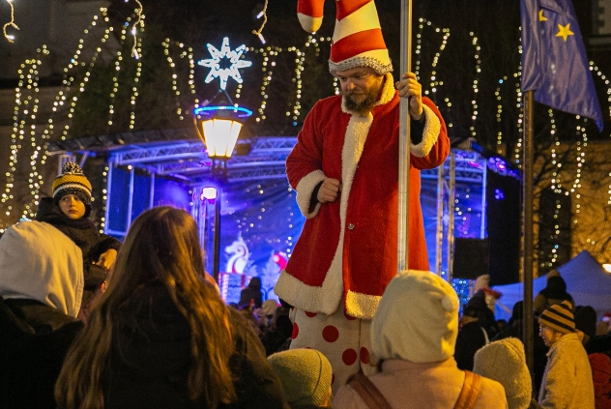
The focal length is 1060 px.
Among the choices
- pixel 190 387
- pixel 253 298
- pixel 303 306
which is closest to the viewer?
pixel 190 387

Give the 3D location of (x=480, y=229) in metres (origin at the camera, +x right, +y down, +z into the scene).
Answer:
(3.31, 0.47, 19.95)

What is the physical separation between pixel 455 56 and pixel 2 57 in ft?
60.8

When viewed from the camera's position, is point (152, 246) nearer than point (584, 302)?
Yes

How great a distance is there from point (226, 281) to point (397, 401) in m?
19.2

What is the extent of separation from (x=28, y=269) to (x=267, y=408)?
3.38 feet

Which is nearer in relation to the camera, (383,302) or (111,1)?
(383,302)

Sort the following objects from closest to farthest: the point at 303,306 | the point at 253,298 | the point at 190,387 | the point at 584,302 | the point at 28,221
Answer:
the point at 190,387, the point at 28,221, the point at 303,306, the point at 253,298, the point at 584,302

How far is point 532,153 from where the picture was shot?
986cm

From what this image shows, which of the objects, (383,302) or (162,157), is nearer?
(383,302)

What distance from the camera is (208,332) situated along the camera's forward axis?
10.4 feet

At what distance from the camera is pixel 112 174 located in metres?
22.2

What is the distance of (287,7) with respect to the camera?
23.8m

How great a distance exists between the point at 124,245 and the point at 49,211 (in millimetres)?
2969

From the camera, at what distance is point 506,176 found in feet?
67.6

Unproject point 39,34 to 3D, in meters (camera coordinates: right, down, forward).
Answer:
(-9.05, -5.78, 36.05)

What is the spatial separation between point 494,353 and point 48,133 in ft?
101

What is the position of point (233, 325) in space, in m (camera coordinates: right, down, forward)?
(-0.22, 0.37, 3.31)

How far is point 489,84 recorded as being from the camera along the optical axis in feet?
84.3

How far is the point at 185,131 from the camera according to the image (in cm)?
2061

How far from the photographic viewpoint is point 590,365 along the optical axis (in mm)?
7420

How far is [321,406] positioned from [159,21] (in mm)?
28171

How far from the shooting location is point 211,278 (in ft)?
11.1
